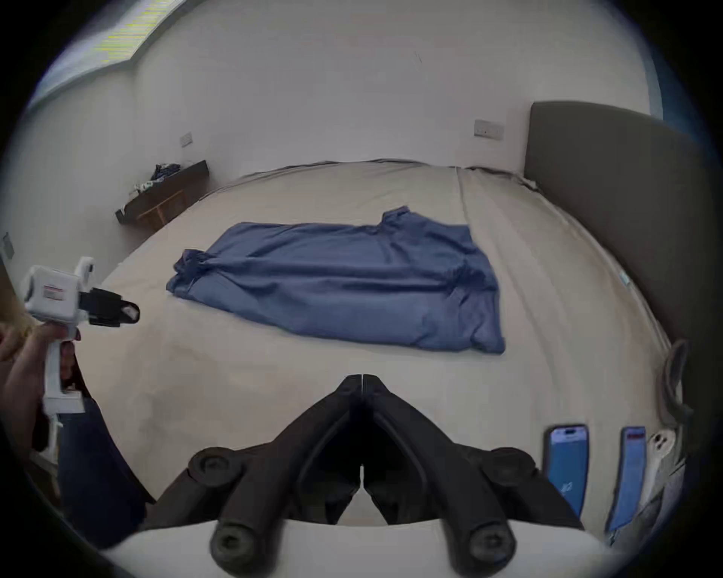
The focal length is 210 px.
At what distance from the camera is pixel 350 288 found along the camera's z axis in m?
0.34

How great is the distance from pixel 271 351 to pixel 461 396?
24.1 cm

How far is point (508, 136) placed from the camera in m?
0.83

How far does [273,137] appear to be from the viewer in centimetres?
110.2

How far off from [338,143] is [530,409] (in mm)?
1423

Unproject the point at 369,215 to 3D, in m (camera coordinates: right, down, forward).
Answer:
(0.022, -0.194, 0.539)

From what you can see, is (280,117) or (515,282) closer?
(515,282)

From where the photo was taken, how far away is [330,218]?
1.801 feet

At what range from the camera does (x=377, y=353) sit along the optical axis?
253 millimetres

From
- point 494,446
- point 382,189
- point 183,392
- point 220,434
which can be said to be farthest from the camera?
point 382,189

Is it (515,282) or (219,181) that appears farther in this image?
(219,181)

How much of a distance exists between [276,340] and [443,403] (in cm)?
22.6

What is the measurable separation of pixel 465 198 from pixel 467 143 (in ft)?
2.21

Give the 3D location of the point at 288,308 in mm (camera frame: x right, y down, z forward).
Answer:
(-110, 28, 313)

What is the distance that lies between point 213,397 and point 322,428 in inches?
9.72

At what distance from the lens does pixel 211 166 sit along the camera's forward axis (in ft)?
4.18

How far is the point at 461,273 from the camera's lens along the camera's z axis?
323 mm

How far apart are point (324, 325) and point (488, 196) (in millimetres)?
722

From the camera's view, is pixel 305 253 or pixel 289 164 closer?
pixel 305 253

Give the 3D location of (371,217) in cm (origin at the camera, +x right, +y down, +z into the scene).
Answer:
(2.7, -18.4, 52.6)

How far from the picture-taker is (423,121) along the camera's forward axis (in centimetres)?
91.8

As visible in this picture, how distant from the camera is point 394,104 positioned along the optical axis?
2.884ft

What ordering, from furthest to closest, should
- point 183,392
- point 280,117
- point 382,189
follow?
point 280,117 > point 382,189 > point 183,392
